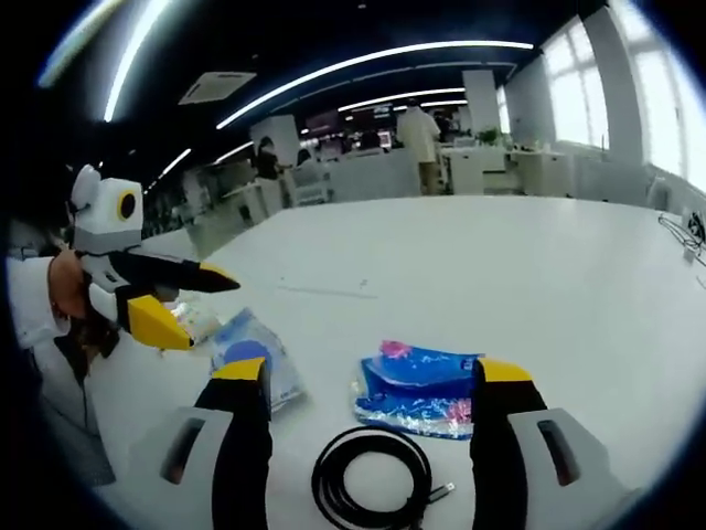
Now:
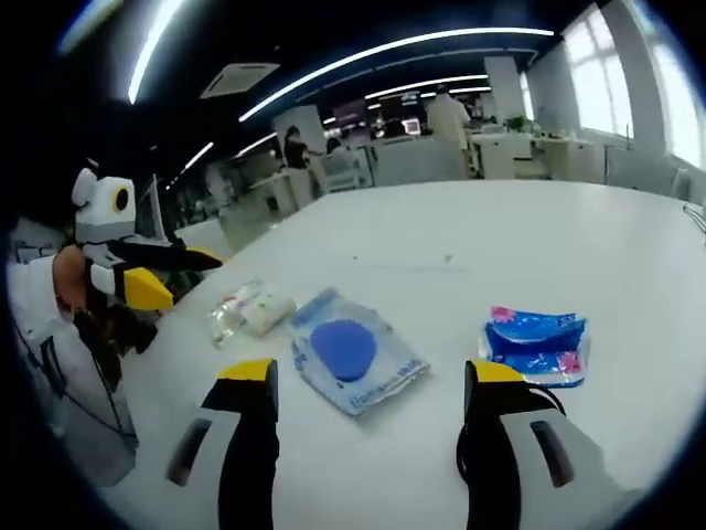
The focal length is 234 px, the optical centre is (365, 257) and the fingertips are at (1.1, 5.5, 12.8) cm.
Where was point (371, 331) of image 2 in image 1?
[270, 354]
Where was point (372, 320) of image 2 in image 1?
[273, 344]
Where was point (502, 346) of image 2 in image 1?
[383, 384]
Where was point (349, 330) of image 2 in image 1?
[254, 351]
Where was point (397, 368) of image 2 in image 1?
[281, 391]
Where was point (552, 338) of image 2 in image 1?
[437, 384]
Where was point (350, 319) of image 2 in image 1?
[257, 341]
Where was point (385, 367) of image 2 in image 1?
[275, 388]
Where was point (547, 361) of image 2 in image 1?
[432, 408]
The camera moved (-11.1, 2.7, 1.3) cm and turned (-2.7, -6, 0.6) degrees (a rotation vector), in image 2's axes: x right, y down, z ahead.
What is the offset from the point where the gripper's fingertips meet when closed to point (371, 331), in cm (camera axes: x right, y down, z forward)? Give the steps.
Same point in image 1: (270, 354)
Lens distortion: too large to triangulate
Depth ≈ 29.9 cm
Right of the camera ≈ 0.7 cm
Down from the camera ≈ 9.8 cm
From the fingertips = (right, down, depth) − fingertips = (0.7, 9.8, 29.9) − (1.1, 5.5, 12.8) = (-0.4, 4.3, 17.1) cm
Between the fingers? no
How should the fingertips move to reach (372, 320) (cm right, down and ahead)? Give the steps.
Same point in image 1: (273, 344)
Lens distortion: too large to triangulate
Depth ≈ 31.3 cm
Right of the camera ≈ 0.9 cm
Down from the camera ≈ 8.7 cm
From the fingertips = (right, down, depth) − fingertips = (0.9, 8.7, 31.3) − (1.1, 5.5, 12.8) = (-0.2, 3.2, 18.5) cm
Between the fingers? no
